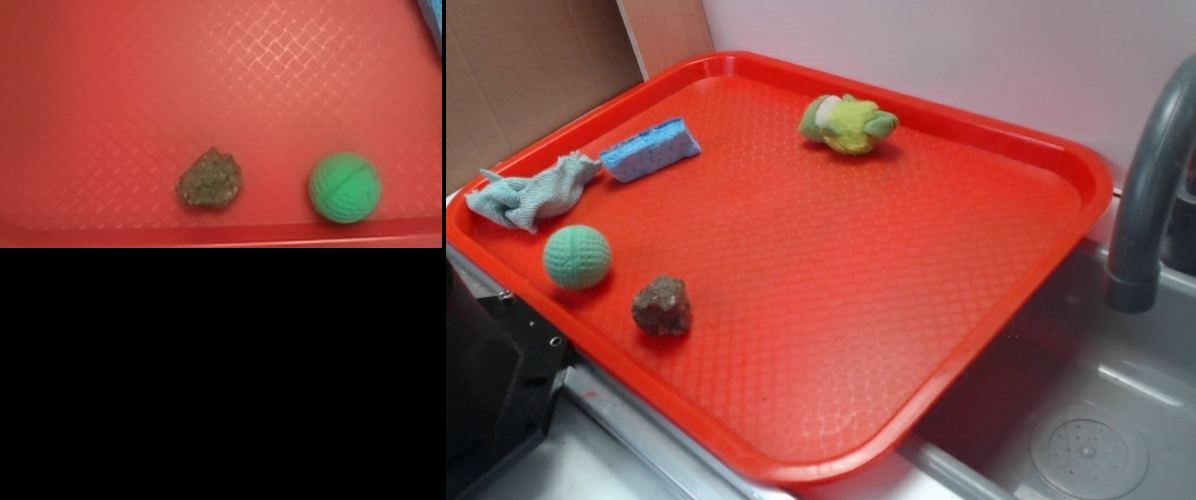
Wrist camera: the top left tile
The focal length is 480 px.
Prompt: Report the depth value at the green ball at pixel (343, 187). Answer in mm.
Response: 265 mm

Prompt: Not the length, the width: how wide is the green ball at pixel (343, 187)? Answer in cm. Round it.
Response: 4 cm

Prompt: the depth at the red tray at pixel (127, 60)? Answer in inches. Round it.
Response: 12 in

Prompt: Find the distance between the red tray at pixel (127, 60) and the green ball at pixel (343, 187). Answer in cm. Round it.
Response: 15 cm

